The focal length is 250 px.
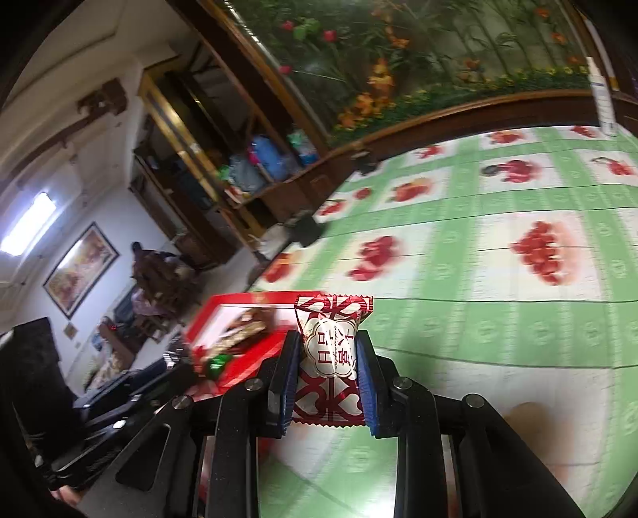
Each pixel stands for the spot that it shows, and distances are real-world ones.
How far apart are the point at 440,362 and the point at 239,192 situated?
209.5 cm

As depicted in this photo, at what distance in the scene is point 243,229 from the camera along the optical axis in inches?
91.01

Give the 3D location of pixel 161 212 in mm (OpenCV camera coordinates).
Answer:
(-3369, -1279, 4103)

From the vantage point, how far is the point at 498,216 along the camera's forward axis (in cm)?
23.9

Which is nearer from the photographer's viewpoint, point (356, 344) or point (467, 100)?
point (356, 344)

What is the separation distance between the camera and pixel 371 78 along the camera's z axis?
0.954 m

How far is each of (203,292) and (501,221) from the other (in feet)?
12.260

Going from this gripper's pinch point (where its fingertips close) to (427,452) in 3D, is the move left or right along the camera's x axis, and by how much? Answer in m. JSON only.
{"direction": "right", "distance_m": 0.025}

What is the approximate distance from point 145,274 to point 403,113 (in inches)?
120.13

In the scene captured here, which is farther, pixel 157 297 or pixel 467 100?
pixel 157 297

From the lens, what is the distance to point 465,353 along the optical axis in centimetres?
16.1

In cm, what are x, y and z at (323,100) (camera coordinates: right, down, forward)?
(-1.2, -104.8, 121.1)

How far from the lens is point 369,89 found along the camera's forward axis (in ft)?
3.363

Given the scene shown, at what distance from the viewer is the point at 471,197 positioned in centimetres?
29.7

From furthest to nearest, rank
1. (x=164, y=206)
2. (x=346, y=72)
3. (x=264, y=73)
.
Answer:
1. (x=164, y=206)
2. (x=264, y=73)
3. (x=346, y=72)

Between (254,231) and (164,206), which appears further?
(164,206)

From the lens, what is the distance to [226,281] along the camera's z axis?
3.053 m

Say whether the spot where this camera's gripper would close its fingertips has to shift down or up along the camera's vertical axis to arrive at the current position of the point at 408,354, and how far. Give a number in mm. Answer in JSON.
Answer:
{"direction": "down", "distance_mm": 31}

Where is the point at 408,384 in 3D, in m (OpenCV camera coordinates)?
(0.029, 0.039, 0.077)

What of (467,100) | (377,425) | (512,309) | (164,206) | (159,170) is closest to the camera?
(377,425)

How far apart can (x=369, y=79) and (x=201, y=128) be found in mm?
1622

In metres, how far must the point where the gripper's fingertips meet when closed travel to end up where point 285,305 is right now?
0.202

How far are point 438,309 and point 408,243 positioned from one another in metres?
0.121

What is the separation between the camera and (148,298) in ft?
8.179

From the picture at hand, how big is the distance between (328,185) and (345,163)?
0.202 m

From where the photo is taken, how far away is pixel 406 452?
49mm

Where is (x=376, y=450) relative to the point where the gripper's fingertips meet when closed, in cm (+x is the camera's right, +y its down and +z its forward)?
(3.6, 9.1, 1.2)
